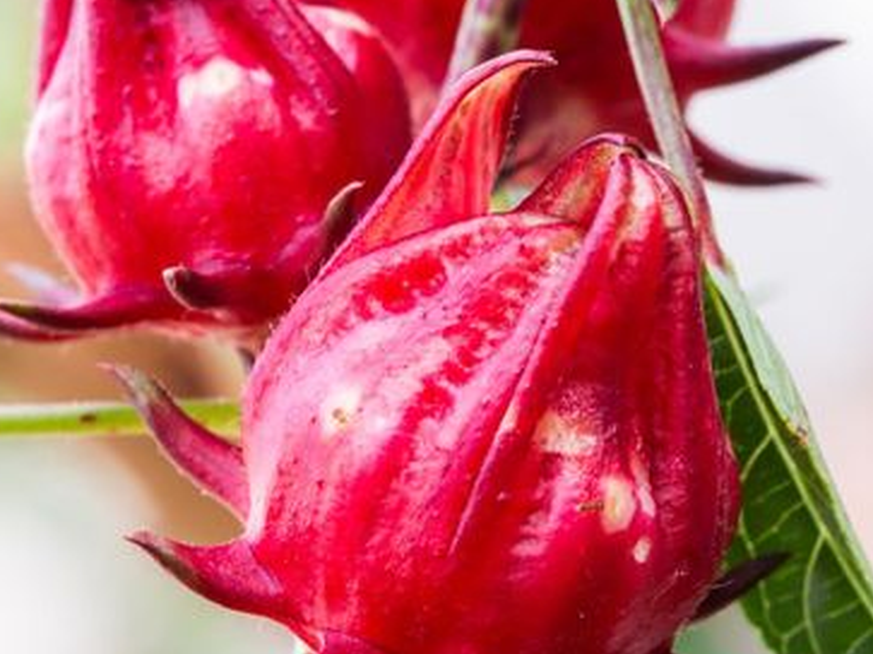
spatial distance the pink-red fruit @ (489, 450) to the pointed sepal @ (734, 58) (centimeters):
6.7
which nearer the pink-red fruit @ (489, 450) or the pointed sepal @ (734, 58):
pink-red fruit
